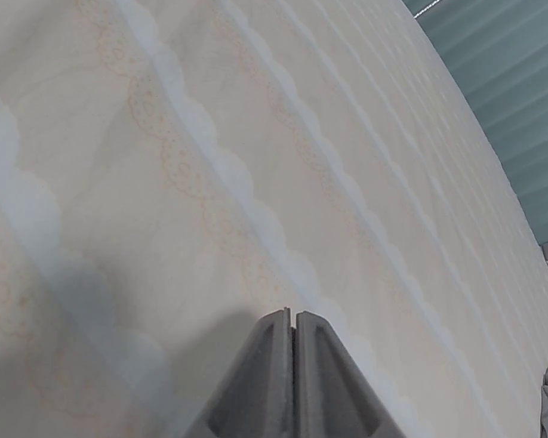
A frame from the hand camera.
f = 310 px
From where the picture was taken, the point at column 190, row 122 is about 131 millimetres away.
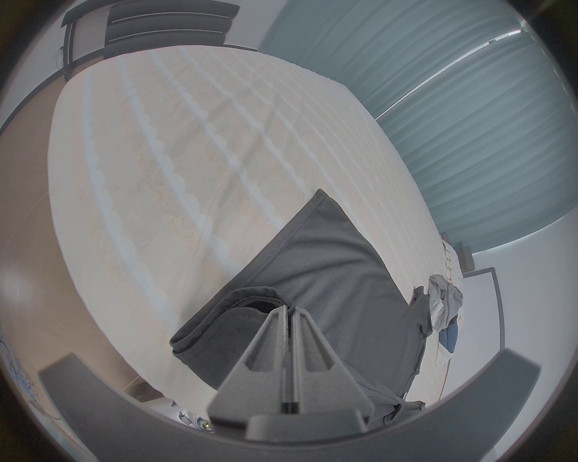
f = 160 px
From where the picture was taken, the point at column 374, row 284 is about 259 millimetres away.
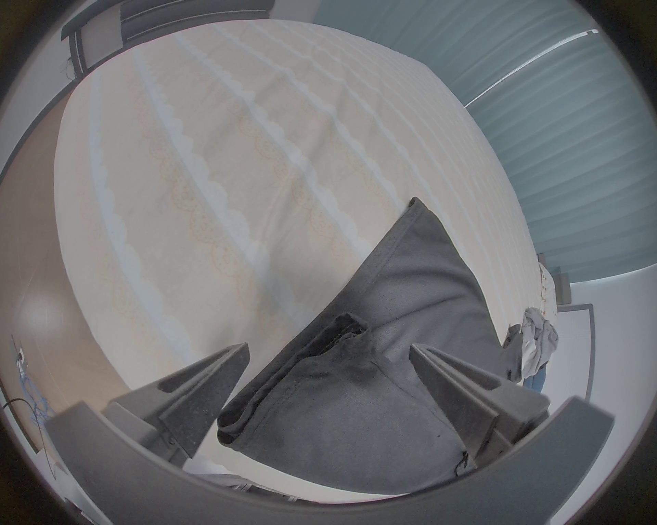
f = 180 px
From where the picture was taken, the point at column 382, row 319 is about 146 millimetres away.
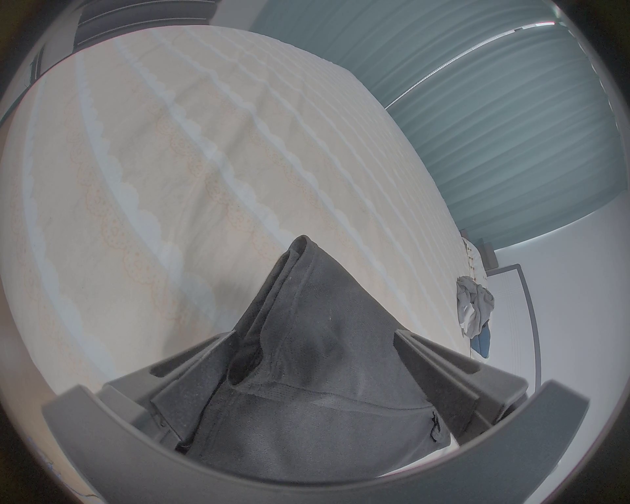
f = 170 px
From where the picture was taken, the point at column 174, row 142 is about 100 millimetres away.
